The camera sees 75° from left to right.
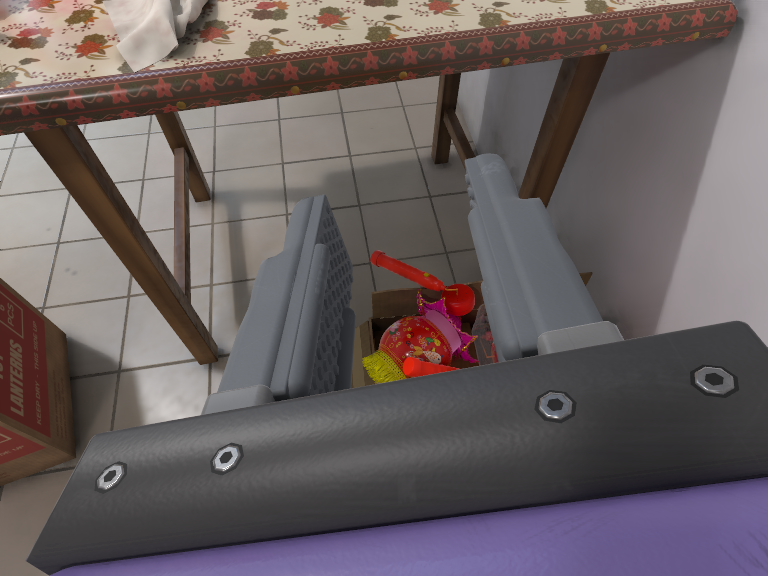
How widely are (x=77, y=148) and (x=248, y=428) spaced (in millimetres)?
670

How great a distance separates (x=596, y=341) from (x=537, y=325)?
0.010m

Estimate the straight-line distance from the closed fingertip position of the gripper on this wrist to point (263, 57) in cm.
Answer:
39.2

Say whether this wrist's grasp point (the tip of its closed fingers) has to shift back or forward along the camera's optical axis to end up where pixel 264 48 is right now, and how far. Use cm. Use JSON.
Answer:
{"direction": "forward", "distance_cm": 32.5}

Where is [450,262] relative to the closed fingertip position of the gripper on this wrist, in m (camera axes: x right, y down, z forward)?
(0.165, -0.044, 1.124)

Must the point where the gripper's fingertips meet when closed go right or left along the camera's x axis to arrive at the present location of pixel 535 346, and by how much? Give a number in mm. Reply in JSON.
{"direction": "right", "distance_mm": 19}

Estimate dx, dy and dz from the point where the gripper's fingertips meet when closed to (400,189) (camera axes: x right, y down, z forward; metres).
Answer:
(0.041, -0.258, 1.260)

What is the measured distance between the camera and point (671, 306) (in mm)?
717

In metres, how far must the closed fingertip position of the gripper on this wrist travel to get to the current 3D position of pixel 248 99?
0.390

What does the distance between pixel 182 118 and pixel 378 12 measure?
1.263 meters

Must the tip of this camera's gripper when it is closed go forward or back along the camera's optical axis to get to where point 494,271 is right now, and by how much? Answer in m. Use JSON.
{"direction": "back", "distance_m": 0.053}

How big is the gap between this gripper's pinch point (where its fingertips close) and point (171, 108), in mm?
408

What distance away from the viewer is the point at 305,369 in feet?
0.306

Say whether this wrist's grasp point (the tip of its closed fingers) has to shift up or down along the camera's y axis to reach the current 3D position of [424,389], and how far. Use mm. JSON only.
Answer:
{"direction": "down", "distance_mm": 35}

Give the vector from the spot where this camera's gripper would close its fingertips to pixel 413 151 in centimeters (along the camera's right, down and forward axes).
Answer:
(8.3, -38.9, 134.4)

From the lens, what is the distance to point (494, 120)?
1.317m

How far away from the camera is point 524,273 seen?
0.309 feet

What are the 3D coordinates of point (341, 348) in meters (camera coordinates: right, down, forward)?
(-0.011, 0.015, 0.126)

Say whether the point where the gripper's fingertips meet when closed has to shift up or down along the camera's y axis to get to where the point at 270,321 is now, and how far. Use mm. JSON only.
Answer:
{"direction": "down", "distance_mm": 29}

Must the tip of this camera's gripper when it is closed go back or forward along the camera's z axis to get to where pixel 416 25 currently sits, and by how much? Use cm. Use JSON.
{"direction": "forward", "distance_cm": 34.7}
